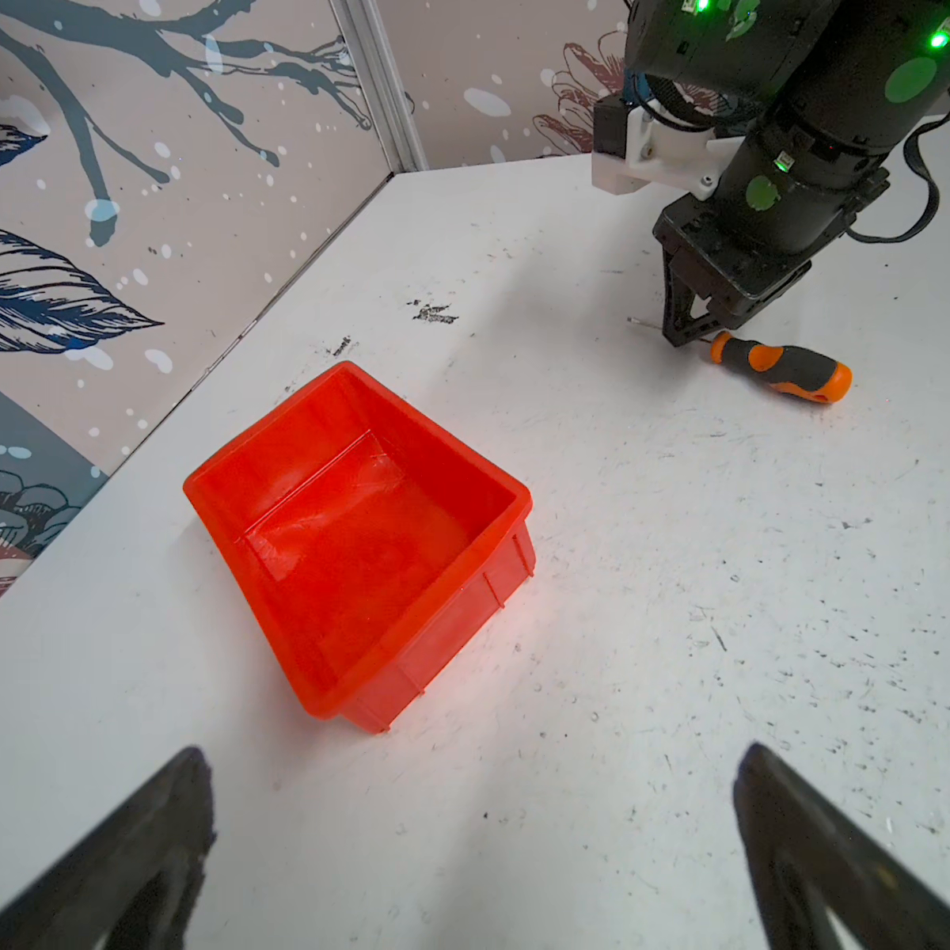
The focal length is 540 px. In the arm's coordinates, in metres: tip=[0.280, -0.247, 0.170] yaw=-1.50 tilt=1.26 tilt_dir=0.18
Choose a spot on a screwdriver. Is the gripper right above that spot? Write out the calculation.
Screwdriver: at (780, 373)
Going straight down, the gripper lands at: (589, 904)
Gap right in the picture ≈ 0.152 m
Gap up in the picture ≈ 0.225 m
Picture right, in the arm's axes = (cos(yaw), sin(yaw)) = (cos(-1.50), sin(-1.50)) = (0.071, -0.997)
Picture up, in the arm's axes = (-sin(yaw), cos(yaw)) = (0.997, 0.071)
Move = gap right × picture right + gap up × picture up = 0.152 × (0.071, -0.997) + 0.225 × (0.997, 0.071) = (0.235, -0.136) m
New position = tip + move = (0.280, -0.247) + (0.235, -0.136) = (0.515, -0.383) m
Length of the move = √(0.235² + (-0.136)²) = 0.272 m
Lined up (within 0.02 m)? 0.272 ≥ 0.02, so no
